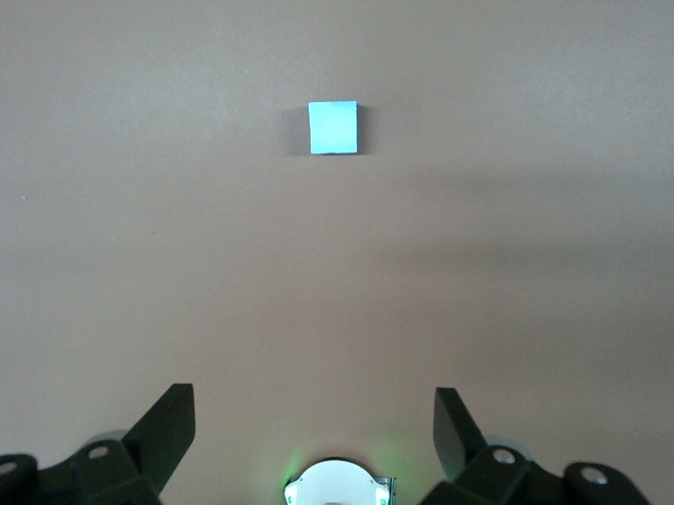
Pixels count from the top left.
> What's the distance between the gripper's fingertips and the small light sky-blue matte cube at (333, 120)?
About 16.1 in from the small light sky-blue matte cube at (333, 120).
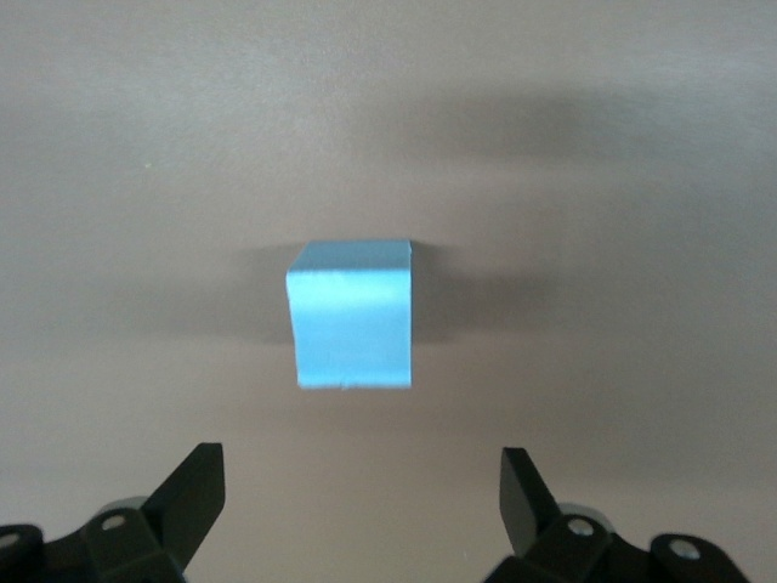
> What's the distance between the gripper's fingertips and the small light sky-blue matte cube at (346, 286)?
About 3.5 in from the small light sky-blue matte cube at (346, 286).
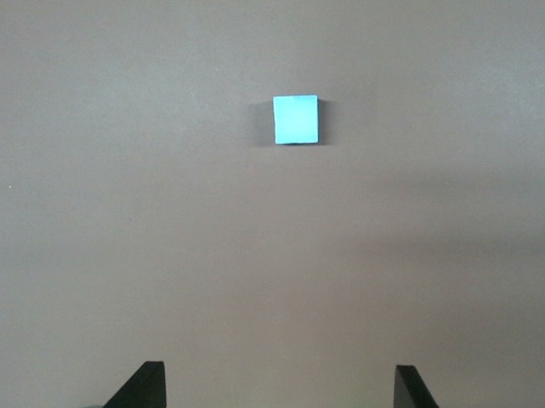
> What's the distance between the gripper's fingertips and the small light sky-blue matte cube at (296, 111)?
About 16.8 in from the small light sky-blue matte cube at (296, 111).
